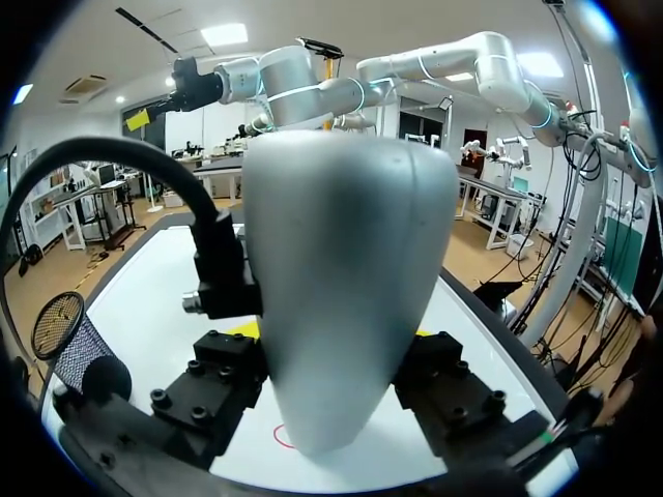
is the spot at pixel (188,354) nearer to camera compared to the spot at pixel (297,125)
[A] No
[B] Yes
B
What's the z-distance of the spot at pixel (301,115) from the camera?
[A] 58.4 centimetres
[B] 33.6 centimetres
B
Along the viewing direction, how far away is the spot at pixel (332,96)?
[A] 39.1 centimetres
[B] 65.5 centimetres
A
